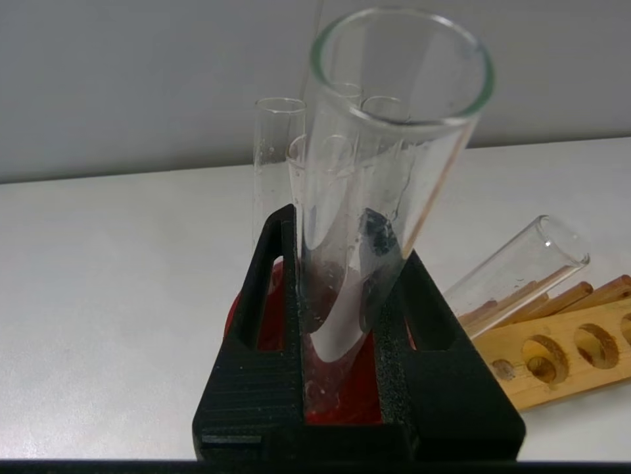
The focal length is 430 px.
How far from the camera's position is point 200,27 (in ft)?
0.78

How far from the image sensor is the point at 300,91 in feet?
0.98

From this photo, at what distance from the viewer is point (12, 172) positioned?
28.6cm

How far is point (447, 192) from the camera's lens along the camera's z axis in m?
0.36

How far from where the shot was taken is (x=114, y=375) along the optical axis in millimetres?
237

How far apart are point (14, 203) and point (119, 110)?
4.00 inches

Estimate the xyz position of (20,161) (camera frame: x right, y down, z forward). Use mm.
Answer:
(-205, -52, 280)

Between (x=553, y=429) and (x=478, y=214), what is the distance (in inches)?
6.41

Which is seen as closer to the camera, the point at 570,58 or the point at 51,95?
the point at 51,95

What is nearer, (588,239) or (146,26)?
(146,26)

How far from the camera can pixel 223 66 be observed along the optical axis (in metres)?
0.27

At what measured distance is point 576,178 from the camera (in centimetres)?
40.6

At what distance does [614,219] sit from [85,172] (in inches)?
17.42

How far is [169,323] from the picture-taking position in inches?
10.23

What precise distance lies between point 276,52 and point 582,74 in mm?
263

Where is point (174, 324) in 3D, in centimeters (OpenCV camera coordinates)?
(-8.8, 5.5, 26.0)

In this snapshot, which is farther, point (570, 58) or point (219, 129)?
point (570, 58)
